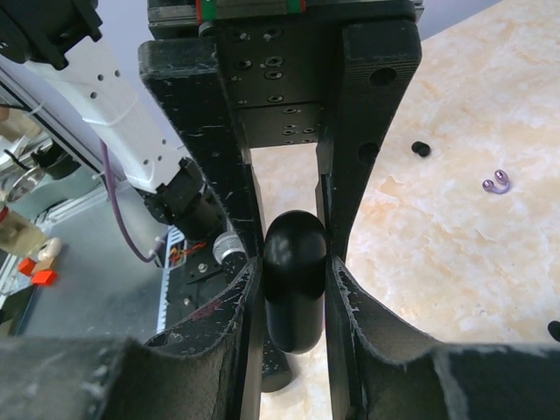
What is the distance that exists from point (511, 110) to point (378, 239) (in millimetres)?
264

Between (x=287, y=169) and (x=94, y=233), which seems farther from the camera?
(x=94, y=233)

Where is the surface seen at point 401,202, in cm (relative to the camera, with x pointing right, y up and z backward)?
(16.0, 1.0, -48.9)

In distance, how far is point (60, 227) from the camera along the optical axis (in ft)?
2.95

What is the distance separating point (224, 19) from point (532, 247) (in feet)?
1.30

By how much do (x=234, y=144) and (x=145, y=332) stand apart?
49.9cm

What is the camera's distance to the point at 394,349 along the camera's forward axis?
0.210 ft

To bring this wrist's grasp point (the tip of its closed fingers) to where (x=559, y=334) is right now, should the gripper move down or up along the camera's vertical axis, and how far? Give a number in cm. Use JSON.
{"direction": "down", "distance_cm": 8.8}

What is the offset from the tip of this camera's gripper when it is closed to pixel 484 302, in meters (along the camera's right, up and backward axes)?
(0.197, -0.071, -0.212)

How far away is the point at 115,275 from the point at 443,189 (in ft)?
1.82

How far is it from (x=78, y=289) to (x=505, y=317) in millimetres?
679

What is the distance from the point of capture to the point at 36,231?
86.0 centimetres

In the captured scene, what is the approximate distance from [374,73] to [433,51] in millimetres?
677

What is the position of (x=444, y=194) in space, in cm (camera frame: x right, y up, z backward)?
(20.9, 1.9, -46.5)

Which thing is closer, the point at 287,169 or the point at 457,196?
the point at 457,196

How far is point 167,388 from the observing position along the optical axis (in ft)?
0.15

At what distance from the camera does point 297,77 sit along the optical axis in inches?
5.00

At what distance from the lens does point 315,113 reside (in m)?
0.15

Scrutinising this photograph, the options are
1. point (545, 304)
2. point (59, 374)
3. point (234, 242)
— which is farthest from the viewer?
point (234, 242)

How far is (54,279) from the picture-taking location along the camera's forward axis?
0.75 meters

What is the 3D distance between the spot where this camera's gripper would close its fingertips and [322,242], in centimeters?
1.6

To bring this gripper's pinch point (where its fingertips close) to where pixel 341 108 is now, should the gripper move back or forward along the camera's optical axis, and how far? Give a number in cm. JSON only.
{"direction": "back", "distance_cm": 3.3}

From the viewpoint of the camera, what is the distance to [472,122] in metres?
0.52

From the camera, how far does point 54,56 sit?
1.163 feet

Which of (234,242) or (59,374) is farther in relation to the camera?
(234,242)

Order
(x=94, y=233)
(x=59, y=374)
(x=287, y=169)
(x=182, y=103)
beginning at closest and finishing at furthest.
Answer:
1. (x=59, y=374)
2. (x=182, y=103)
3. (x=287, y=169)
4. (x=94, y=233)

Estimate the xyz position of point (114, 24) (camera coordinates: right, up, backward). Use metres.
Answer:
(-0.294, 0.330, -0.695)
